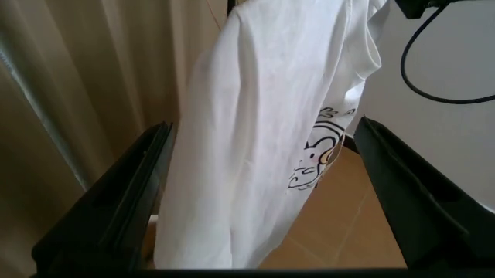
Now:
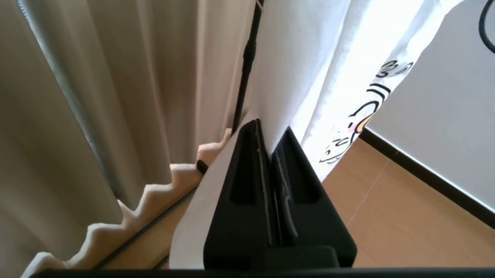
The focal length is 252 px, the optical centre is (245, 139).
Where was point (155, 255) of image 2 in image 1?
out of view
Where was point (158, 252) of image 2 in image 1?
out of view
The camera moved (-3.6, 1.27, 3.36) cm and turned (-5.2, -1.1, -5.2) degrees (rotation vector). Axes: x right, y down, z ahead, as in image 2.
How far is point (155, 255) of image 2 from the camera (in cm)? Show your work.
Match in image 1: out of view, so can't triangulate
Depth ≈ 105.2 cm
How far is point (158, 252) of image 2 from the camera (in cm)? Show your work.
Match in image 1: out of view, so can't triangulate
Depth ≈ 106.2 cm
